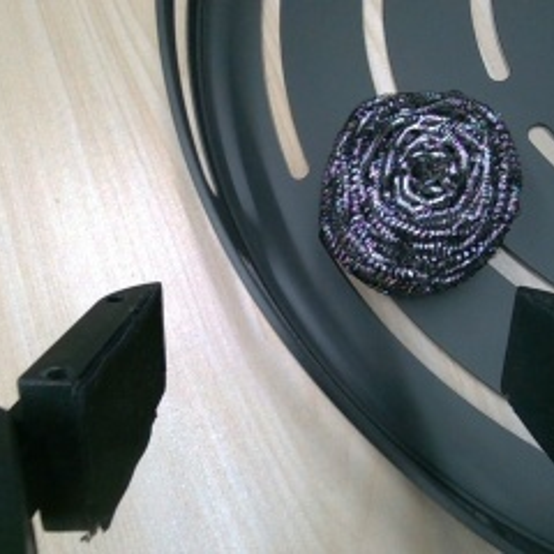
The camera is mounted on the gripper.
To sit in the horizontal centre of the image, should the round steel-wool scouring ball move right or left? Left
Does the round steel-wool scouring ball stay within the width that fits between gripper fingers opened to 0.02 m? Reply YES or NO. NO
